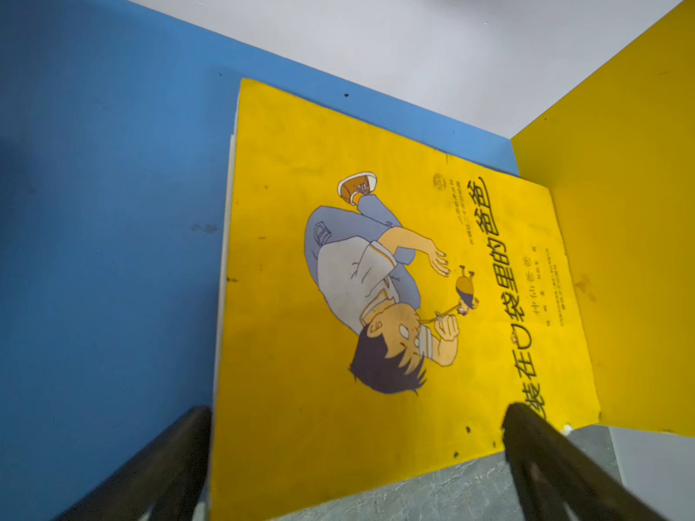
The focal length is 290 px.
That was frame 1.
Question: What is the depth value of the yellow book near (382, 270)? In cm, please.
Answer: 13.0 cm, roughly.

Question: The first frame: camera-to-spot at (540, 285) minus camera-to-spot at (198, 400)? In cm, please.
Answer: Depth difference is 6.3 cm.

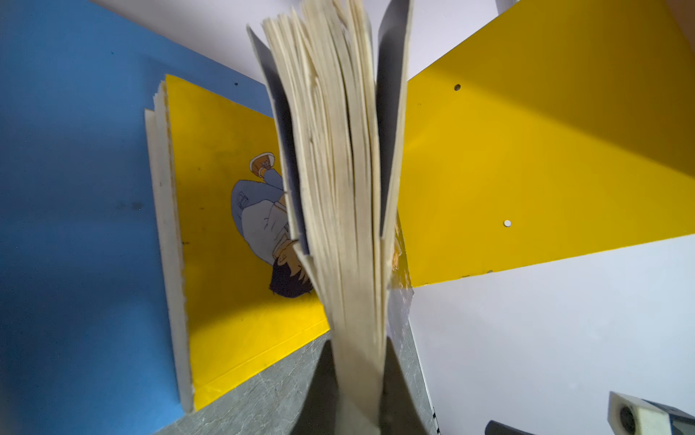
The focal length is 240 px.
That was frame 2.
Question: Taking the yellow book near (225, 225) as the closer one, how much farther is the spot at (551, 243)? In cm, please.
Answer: By about 5.8 cm.

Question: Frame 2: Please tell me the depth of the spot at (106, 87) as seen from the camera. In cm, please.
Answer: 12.4 cm, roughly.

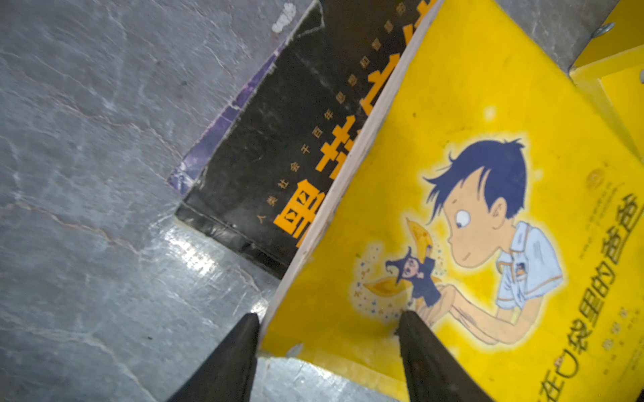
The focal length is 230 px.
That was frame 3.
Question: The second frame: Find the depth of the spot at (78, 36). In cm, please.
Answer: The camera is 12.1 cm from the spot at (78, 36).

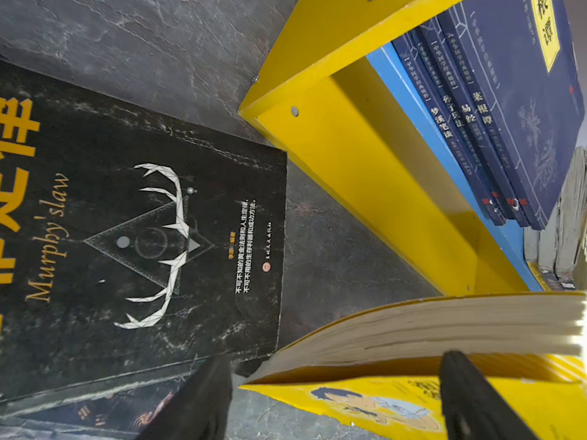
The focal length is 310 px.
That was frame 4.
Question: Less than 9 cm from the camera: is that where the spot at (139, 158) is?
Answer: no

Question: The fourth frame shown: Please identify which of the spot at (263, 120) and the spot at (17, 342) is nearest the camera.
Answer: That would be the spot at (17, 342).

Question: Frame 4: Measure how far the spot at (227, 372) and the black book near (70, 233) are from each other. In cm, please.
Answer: ~12.0 cm

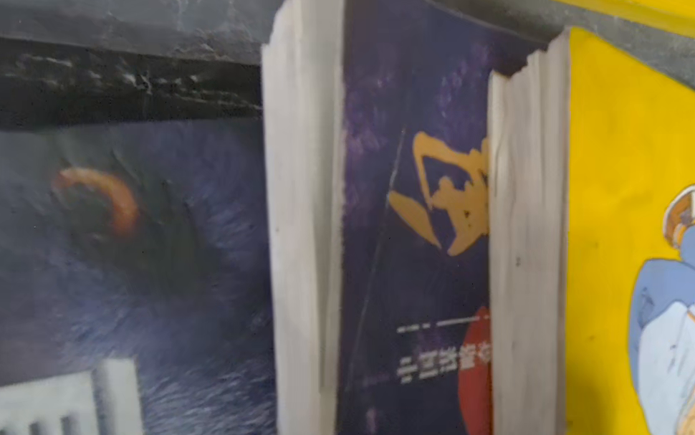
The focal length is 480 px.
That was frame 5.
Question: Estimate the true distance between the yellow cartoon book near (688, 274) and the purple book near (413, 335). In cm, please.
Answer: Looks like 8.2 cm.

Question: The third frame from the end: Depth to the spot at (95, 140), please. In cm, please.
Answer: That's 10.4 cm.

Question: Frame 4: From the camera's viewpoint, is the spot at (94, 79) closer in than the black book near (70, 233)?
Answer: no

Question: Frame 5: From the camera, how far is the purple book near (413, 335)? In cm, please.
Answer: Its depth is about 9.5 cm.

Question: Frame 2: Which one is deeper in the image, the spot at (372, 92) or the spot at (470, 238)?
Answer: The spot at (470, 238) is more distant.

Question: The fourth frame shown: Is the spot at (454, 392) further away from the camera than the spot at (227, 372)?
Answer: no

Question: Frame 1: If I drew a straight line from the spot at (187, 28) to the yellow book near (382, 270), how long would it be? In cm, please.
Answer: The distance is about 15.9 cm.

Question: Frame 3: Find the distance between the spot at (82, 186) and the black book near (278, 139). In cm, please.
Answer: 9.6 cm or so.

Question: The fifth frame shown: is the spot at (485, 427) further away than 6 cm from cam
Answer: yes

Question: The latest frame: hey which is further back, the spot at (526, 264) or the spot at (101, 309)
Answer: The spot at (101, 309) is the farther one.

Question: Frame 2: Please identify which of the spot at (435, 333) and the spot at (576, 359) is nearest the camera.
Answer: The spot at (576, 359).

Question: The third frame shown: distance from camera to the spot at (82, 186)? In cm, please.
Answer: 10.4 cm.

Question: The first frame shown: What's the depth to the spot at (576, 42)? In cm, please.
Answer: About 33.9 cm.

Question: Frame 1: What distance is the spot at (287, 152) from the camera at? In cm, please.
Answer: Close to 12.7 cm.

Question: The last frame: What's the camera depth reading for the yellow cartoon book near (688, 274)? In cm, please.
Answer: That's 11.5 cm.

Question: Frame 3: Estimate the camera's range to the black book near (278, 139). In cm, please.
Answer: Roughly 9.0 cm from the viewpoint.

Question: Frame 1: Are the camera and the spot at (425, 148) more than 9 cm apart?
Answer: yes

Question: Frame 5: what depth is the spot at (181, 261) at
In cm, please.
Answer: Roughly 12.4 cm.

